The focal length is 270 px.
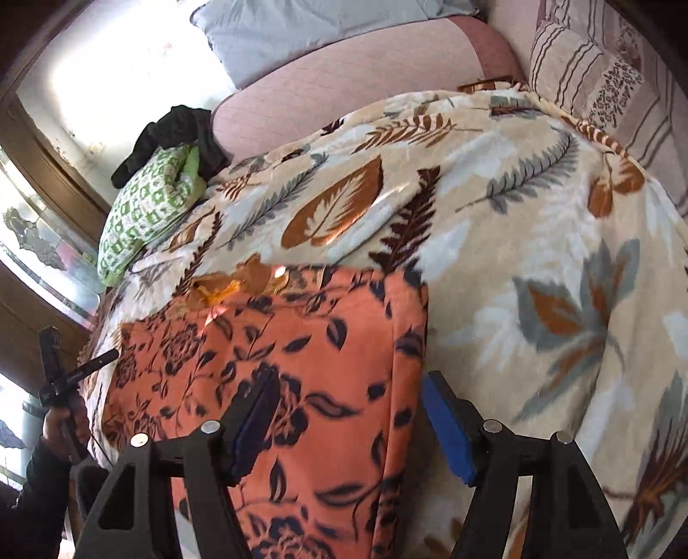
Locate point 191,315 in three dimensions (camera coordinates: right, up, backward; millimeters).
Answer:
(-188, -16, -277)

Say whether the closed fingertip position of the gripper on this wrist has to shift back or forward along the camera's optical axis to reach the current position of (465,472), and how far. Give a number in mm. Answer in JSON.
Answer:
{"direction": "back", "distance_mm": 67}

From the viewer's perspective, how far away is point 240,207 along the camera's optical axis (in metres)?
0.432

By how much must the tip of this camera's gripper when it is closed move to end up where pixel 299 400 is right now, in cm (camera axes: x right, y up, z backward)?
(-2.9, -1.8, -1.1)

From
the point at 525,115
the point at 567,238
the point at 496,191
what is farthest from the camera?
the point at 525,115

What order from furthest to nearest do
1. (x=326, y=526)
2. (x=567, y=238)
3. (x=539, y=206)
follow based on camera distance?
(x=539, y=206) > (x=567, y=238) > (x=326, y=526)

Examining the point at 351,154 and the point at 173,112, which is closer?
the point at 351,154

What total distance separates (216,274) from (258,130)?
38.5 centimetres

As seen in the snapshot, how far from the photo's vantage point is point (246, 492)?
0.384ft

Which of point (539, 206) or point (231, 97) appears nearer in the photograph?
point (539, 206)

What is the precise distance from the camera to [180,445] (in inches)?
2.48

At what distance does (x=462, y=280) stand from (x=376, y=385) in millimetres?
106

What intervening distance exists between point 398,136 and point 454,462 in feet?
1.340

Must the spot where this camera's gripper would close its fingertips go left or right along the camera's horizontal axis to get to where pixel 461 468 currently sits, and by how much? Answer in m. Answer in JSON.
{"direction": "right", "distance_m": 0.034}

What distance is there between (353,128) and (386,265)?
0.337 m

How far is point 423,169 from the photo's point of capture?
0.267 metres

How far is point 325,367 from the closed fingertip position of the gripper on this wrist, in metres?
0.021

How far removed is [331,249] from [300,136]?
376 millimetres

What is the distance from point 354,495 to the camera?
3.92 inches

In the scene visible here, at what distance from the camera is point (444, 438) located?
3.24 inches

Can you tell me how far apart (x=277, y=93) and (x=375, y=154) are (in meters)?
0.322

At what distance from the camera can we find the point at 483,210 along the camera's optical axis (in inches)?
8.20

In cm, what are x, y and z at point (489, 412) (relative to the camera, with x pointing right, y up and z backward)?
(7.9, -6.2, -12.5)

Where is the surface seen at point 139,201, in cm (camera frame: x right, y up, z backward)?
(-53.1, 25.5, -47.9)

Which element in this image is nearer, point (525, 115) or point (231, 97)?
point (525, 115)

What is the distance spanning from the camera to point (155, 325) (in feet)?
1.029

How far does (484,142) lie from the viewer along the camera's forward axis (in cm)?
24.7
